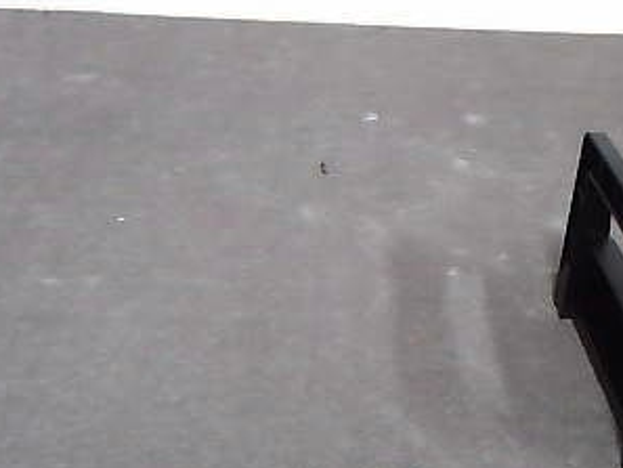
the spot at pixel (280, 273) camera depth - 41.4 centimetres.
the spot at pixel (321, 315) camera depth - 38.6 centimetres.
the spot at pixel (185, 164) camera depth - 51.2 centimetres.
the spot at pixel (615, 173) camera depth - 33.6 centimetres.
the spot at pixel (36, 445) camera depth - 31.4 centimetres.
